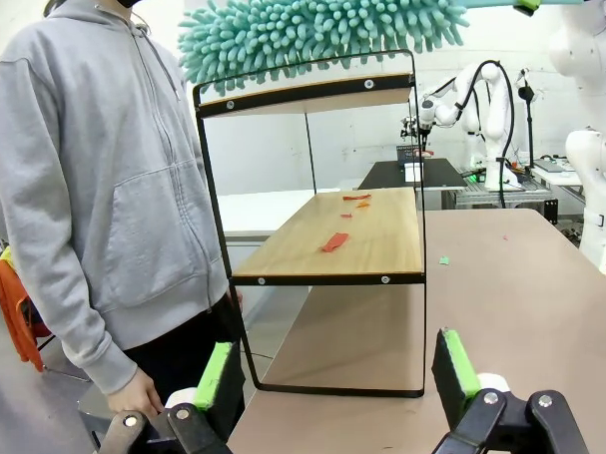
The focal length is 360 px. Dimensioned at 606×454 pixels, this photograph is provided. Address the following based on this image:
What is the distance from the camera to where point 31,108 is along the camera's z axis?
35.2 cm

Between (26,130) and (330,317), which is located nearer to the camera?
(26,130)

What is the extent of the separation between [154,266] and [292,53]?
1.284ft

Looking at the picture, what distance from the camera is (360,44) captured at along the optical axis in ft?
0.94

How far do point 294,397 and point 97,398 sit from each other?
0.95 m

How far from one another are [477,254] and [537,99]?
3191 millimetres

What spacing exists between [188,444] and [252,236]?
106.4 cm

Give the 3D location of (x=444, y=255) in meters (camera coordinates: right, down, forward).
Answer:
(0.307, 0.062, 0.741)

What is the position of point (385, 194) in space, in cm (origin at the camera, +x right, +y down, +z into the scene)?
(15.2, -6.1, 65.0)

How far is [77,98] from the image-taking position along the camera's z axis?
1.362 feet

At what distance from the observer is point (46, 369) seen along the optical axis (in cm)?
178.8

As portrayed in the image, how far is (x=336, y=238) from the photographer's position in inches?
17.37

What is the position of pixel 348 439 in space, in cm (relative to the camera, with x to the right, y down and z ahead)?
(4.7, 22.0, 32.8)

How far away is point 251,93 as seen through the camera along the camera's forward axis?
0.31 m

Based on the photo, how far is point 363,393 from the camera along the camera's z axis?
1.273 feet

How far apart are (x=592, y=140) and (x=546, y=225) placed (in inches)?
10.88

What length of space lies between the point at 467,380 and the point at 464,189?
2071 mm

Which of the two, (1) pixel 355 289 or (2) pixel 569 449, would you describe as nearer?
(2) pixel 569 449

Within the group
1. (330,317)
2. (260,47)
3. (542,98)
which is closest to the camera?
(260,47)

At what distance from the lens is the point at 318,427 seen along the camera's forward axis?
35.0 centimetres

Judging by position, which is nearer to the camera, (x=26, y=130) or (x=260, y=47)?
(x=260, y=47)

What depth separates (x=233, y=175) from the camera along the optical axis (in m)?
2.35

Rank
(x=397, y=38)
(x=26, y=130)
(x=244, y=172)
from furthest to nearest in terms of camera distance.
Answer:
(x=244, y=172) > (x=26, y=130) > (x=397, y=38)
